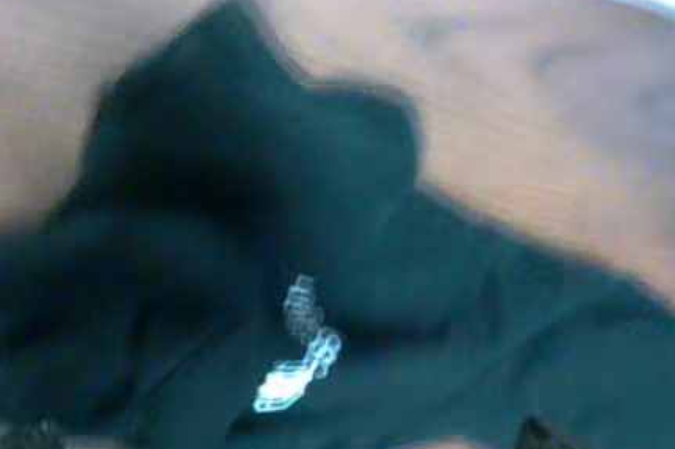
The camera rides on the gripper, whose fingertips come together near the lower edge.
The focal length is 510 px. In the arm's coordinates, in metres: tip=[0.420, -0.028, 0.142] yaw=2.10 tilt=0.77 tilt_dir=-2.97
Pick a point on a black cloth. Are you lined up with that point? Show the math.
Black cloth: at (93, 323)
Where the gripper would land if it went straight down: (177, 420)
Error right in the image ≈ -0.036 m
Error up in the image ≈ 0.039 m
Image right, in the arm's axes = (cos(yaw), sin(yaw)) = (cos(2.10), sin(2.10)) = (-0.505, 0.863)
Image up, in the arm's axes = (-sin(yaw), cos(yaw)) = (-0.863, -0.505)
Move = error right × image right + error up × image up = -0.036 × (-0.505, 0.863) + 0.039 × (-0.863, -0.505) = (-0.015, -0.051) m
New position = tip + move = (0.420, -0.028) + (-0.015, -0.051) = (0.405, -0.079) m
Length of the move = √((-0.015)² + (-0.051)²) = 0.053 m
Lined up (within 0.02 m)? 0.053 ≥ 0.02, so no
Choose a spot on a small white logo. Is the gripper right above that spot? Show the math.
Small white logo: at (295, 373)
Where the gripper would land if it went straight down: (177, 420)
Error right in the image ≈ 0.052 m
Error up in the image ≈ 0.021 m
Image right, in the arm's axes = (cos(yaw), sin(yaw)) = (cos(2.10), sin(2.10)) = (-0.505, 0.863)
Image up, in the arm's axes = (-sin(yaw), cos(yaw)) = (-0.863, -0.505)
Move = error right × image right + error up × image up = 0.052 × (-0.505, 0.863) + 0.021 × (-0.863, -0.505) = (-0.044, 0.034) m
New position = tip + move = (0.420, -0.028) + (-0.044, 0.034) = (0.376, 0.006) m
Length of the move = √((-0.044)² + 0.034²) = 0.056 m
Lined up (within 0.02 m)? 0.056 ≥ 0.02, so no
